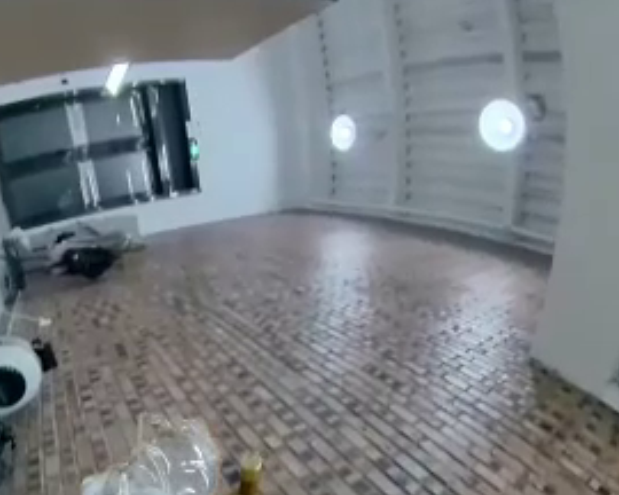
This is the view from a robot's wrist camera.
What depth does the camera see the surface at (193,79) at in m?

5.44

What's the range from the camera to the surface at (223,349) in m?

1.60

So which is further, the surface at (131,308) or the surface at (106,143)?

surface at (106,143)

